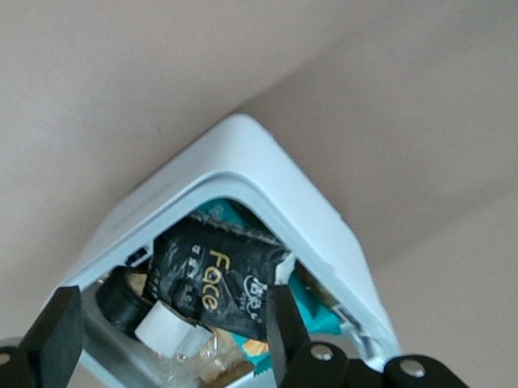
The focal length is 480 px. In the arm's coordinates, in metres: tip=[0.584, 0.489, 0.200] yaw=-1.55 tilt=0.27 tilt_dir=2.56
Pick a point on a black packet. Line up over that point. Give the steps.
Black packet: at (211, 271)
Going straight down, the gripper lands at: (226, 131)
Gap right in the image ≈ 0.004 m
Gap up in the image ≈ -0.030 m
Image right, in the arm's axes = (cos(yaw), sin(yaw)) = (cos(-1.55), sin(-1.55)) = (0.021, -1.000)
Image up, in the arm's axes = (-sin(yaw), cos(yaw)) = (1.000, 0.021)
Move = gap right × image right + gap up × image up = 0.004 × (0.021, -1.000) + (-0.030) × (1.000, 0.021) = (-0.030, -0.005) m
Goal = tip + move = (0.584, 0.489) + (-0.030, -0.005) = (0.554, 0.484) m
Distance to move = √((-0.030)² + (-0.005)²) = 0.030 m
Lined up before moving (within 0.02 m)? 0.030 ≥ 0.02, so no
